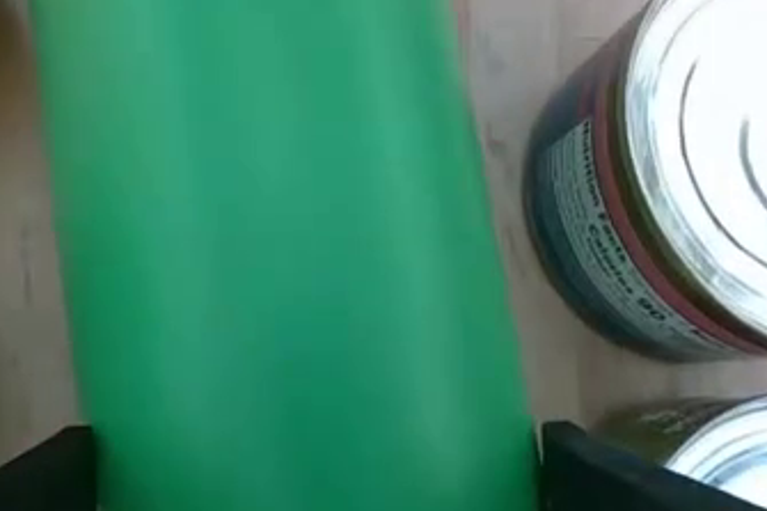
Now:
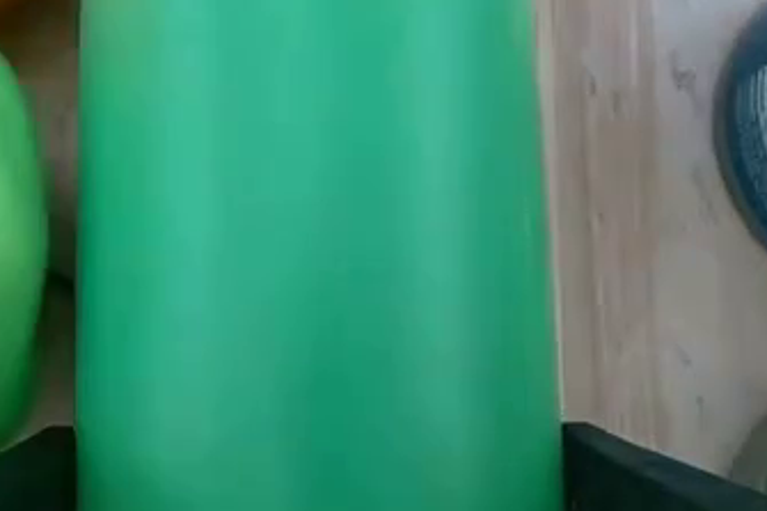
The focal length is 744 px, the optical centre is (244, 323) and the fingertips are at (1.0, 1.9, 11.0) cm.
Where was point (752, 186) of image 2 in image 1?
[552, 246]
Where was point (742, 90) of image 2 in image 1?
[542, 160]
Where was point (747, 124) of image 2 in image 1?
[546, 191]
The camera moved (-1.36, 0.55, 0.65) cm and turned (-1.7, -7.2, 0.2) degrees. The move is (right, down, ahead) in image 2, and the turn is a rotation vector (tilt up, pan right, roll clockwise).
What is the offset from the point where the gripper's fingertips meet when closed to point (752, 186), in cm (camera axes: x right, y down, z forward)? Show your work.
Match in image 1: (552, 246)
Lens distortion: small
With the camera's turn undone = (552, 246) rotated by (1.7, 7.2, -0.2) degrees = (669, 217)
Disparity in x = 669 - 752 = -83 px
Pixels from centre = 669 - 244 = 425 px
Depth = (focal length * move right - pixels from centre * move ahead) / disparity = (744 * (-1.36) - 425 * 0.65) / (-83) = (-1011.84 - 276.25) / (-83) = -1288.09 / (-83) = 15.5 cm
Right of the camera = (x - centre x) * depth / focal length = (752 - 244) * 15.5 / 744 = 10.6 cm
Down from the camera = (y - centre y) * depth / focal length = (186 - 323) * 15.5 / 744 = -2.9 cm
From the fingertips = (right, down, depth) - fingertips = (10.6, -2.9, 15.5) - (1.0, 1.9, 11.0) = (9.6, -4.8, 4.5) cm
Between the fingers? no
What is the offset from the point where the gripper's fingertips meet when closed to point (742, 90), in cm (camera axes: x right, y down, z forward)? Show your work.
Match in image 1: (542, 160)
Lens distortion: small
With the camera's turn undone = (542, 160) rotated by (1.7, 7.2, -0.2) degrees = (659, 125)
Disparity in x = 659 - 742 = -83 px
Pixels from centre = 659 - 244 = 415 px
Depth = (focal length * move right - pixels from centre * move ahead) / disparity = (744 * (-1.36) - 415 * 0.65) / (-83) = (-1011.84 - 269.75) / (-83) = -1281.59 / (-83) = 15.4 cm
Right of the camera: about 10.5 cm
Down from the camera: about -4.9 cm
From the fingertips = (right, down, depth) - fingertips = (10.5, -4.9, 15.4) - (1.0, 1.9, 11.0) = (9.5, -6.8, 4.4) cm
Between the fingers? no
